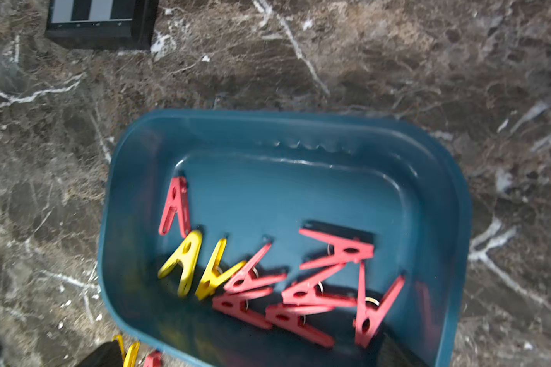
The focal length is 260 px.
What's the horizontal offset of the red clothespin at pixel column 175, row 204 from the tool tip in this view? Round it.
Left 7 centimeters

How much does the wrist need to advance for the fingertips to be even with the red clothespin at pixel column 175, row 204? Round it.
16 centimeters

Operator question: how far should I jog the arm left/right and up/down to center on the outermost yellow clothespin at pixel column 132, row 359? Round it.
Left 13 centimeters, down 18 centimeters

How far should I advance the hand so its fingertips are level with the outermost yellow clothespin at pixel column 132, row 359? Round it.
12 centimeters

